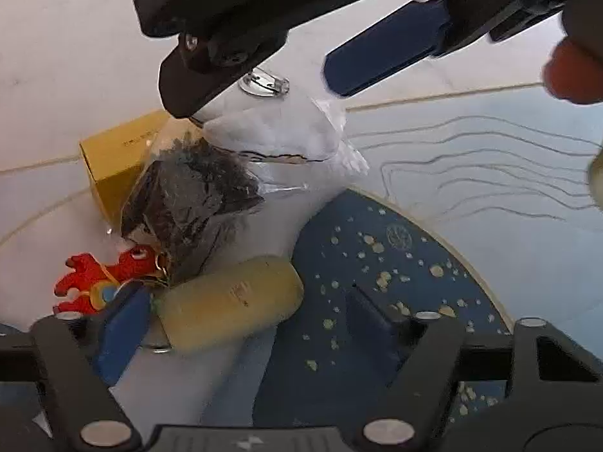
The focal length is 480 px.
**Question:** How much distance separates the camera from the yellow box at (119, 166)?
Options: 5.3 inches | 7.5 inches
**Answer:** 7.5 inches

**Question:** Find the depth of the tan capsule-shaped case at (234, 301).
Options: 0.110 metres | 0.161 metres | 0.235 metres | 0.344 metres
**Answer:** 0.161 metres

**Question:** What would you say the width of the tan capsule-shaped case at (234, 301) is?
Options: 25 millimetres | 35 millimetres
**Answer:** 25 millimetres

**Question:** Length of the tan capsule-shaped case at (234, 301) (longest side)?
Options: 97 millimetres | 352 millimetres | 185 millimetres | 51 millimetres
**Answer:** 51 millimetres

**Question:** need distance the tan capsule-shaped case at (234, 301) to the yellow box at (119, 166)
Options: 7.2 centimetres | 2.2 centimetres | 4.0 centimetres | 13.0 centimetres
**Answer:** 7.2 centimetres

